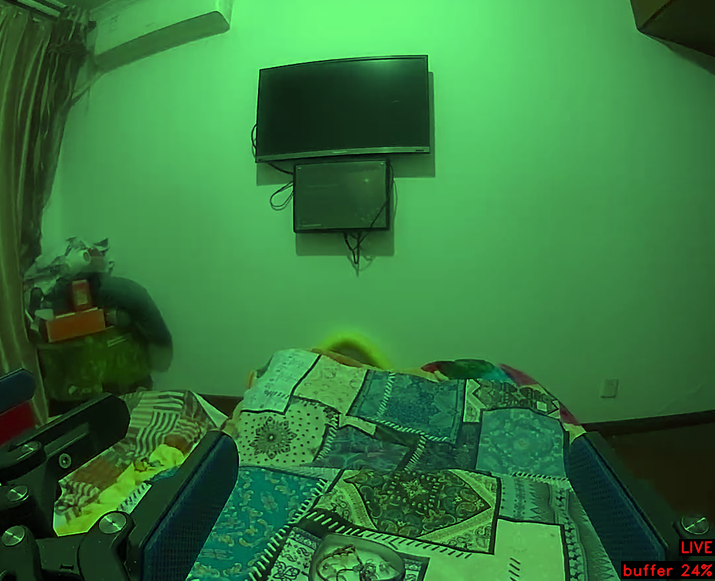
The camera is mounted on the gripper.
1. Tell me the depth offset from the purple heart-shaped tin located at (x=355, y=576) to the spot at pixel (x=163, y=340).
Taking the purple heart-shaped tin located at (x=355, y=576) as the reference, the spot at pixel (x=163, y=340) is farther away by 147 cm.
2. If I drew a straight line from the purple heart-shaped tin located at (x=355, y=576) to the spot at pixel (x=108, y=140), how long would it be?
The purple heart-shaped tin located at (x=355, y=576) and the spot at pixel (x=108, y=140) sit about 229 cm from each other.
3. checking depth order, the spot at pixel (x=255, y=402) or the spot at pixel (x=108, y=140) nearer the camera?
Of the spot at pixel (x=108, y=140) and the spot at pixel (x=255, y=402), the one nearer the lens is the spot at pixel (x=255, y=402).
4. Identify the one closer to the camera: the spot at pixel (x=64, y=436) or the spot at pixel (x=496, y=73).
Out of the spot at pixel (x=64, y=436) and the spot at pixel (x=496, y=73), closest to the camera is the spot at pixel (x=64, y=436).
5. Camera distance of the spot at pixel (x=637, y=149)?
In this image, the depth of the spot at pixel (x=637, y=149) is roughly 143 cm.
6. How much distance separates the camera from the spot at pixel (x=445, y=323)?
The scene depth at the spot at pixel (x=445, y=323) is 166 cm.
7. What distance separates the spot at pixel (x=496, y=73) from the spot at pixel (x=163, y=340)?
Taking depth into account, the spot at pixel (x=496, y=73) and the spot at pixel (x=163, y=340) are 193 cm apart.
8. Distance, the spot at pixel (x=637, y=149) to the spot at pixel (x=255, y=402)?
The straight-line distance between the spot at pixel (x=637, y=149) and the spot at pixel (x=255, y=402) is 181 cm.
